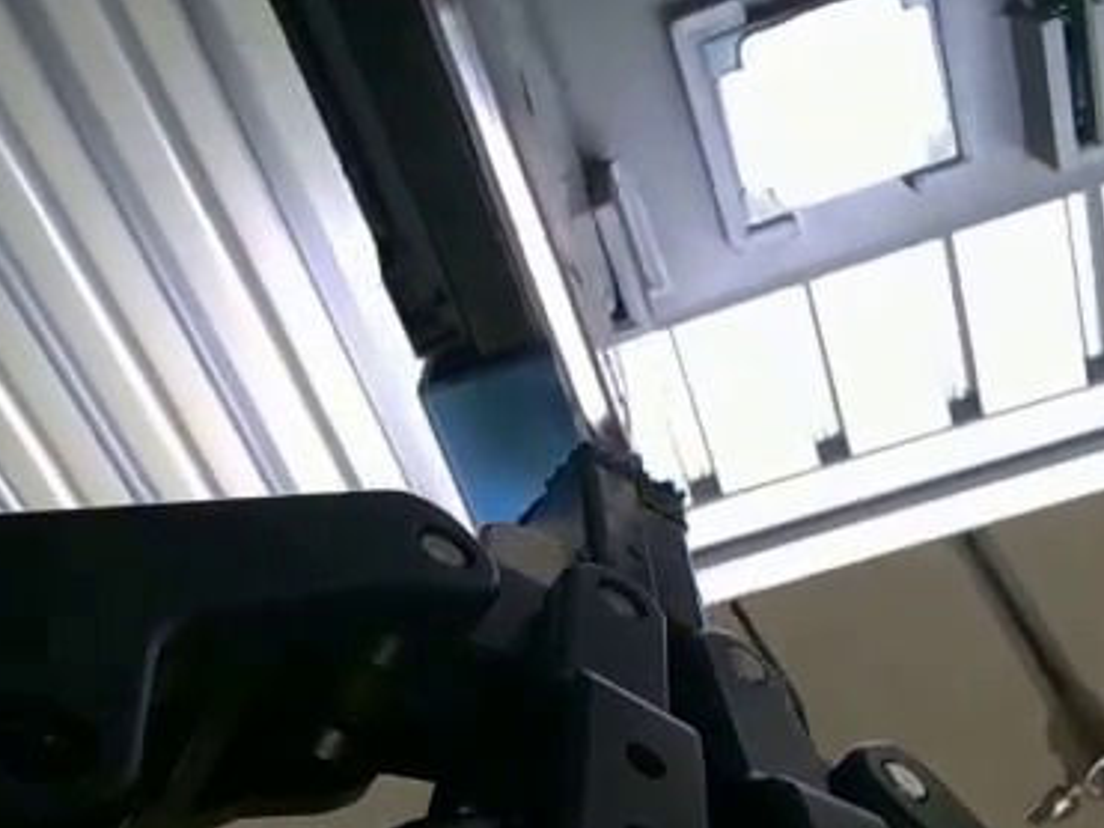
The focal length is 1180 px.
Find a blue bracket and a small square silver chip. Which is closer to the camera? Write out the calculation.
Blue bracket: pixel (516, 451), depth ~ 17.2 cm
Small square silver chip: pixel (837, 96), depth ~ 27.3 cm
Comparison: 17.2 < 27.3
Answer: blue bracket
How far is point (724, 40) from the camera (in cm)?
27.1
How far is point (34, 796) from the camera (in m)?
0.068
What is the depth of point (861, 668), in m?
1.109
